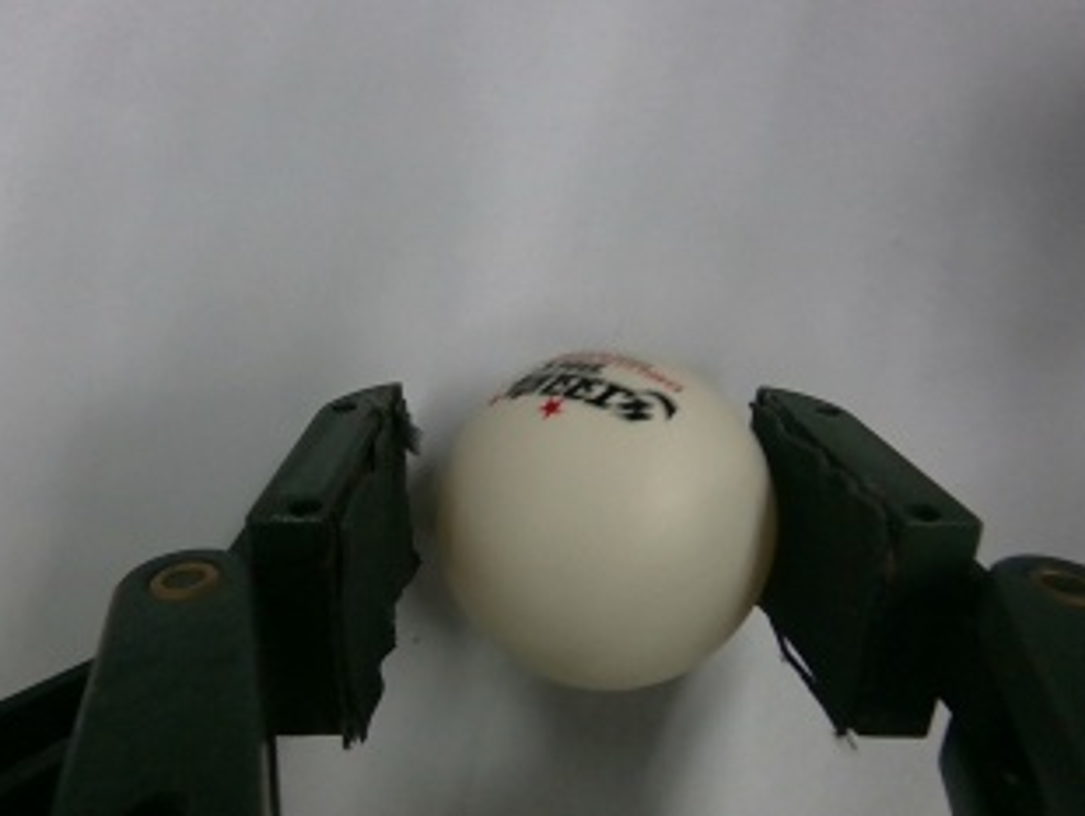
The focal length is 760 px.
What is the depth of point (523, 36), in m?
0.126
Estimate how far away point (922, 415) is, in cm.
12.0
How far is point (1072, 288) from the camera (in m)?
0.126
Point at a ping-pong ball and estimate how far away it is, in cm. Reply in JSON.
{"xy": [607, 520], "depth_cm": 6.8}
